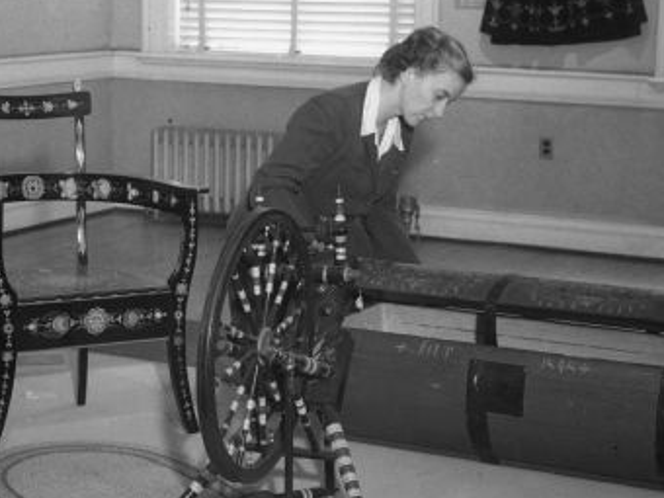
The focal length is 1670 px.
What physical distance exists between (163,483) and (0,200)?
811 mm

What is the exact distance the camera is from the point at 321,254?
12.0 feet

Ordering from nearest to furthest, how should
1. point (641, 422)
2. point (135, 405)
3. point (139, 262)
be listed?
point (641, 422), point (135, 405), point (139, 262)

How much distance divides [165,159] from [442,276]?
4.25 meters

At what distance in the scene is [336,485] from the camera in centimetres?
390

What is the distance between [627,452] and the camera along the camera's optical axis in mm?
3915

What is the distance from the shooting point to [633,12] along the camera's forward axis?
7248mm

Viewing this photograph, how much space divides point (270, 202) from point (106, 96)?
181 inches

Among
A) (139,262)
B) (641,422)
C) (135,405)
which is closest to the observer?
(641,422)

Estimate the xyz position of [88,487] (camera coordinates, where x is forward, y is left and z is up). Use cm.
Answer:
(391, 57, -56)

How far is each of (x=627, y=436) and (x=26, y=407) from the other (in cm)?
168

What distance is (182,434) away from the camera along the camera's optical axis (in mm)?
4385

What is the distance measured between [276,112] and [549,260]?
1.58 metres

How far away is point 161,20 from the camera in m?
8.36

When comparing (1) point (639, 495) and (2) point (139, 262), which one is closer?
(1) point (639, 495)

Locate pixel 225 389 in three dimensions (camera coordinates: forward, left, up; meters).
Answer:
(4.59, 0.29, -0.39)

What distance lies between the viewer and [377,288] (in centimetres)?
427

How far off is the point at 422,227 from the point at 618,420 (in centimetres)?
407

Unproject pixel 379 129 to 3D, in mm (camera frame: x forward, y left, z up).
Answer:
(4356, -124, 310)

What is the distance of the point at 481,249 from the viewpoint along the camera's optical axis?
25.3 feet

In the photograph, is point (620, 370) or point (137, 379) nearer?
point (620, 370)

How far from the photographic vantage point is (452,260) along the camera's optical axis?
24.3 ft
